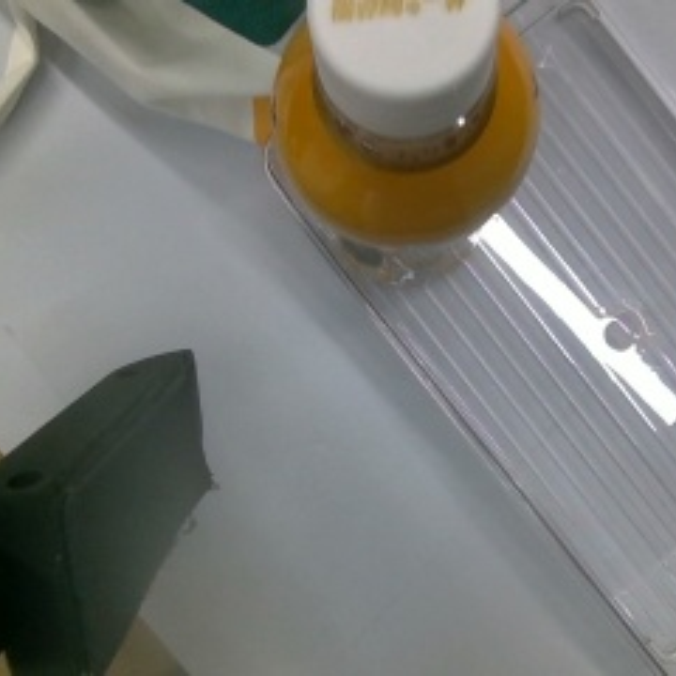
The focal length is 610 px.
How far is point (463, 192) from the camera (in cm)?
12.3
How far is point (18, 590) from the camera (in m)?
0.06
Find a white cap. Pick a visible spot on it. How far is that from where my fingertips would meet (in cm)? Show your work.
Where the fingertips would meet: at (461, 373), depth ≈ 11.2 cm
White cap: at (404, 49), depth ≈ 9.0 cm
Forward = object depth - fingertip depth = 9.0 - 11.2 = -2.2 cm
Right of the fingertips ≈ -1.0 cm
Down from the fingertips ≈ -4.9 cm
Total distance = sqrt(forward^2 + right^2 + down^2) = sqrt((-2.2)^2 + (-1.0)^2 + (-4.9)^2) = 5.5 cm
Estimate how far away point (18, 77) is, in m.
0.25
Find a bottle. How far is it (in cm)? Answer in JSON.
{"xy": [404, 133], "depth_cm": 10.2}
